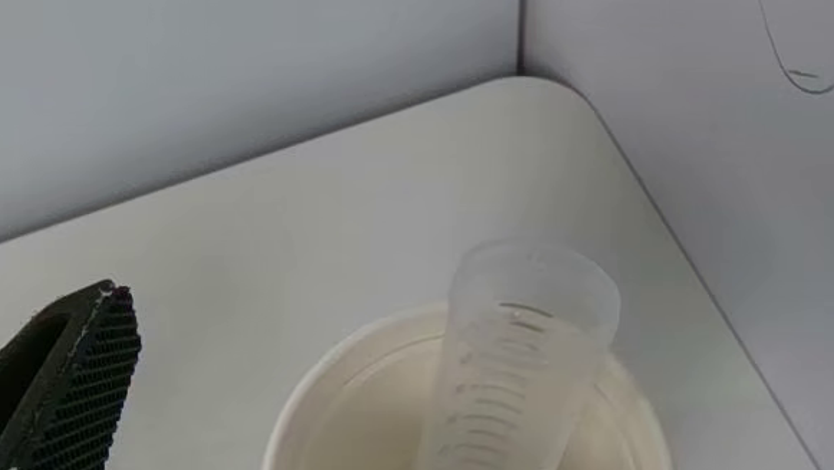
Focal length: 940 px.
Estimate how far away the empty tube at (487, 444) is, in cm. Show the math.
Real size: about 2.7 cm
Edges: (425, 426), (557, 464)
Size in the image = sqrt((557 - 425)^2 + (464 - 426)^2) = 137 px
Depth = focal length * real size / size in the image = 940 * 2.7 / 137 = 18.5 cm
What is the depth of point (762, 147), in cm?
23.0
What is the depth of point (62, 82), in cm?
29.6
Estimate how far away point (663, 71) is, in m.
0.27
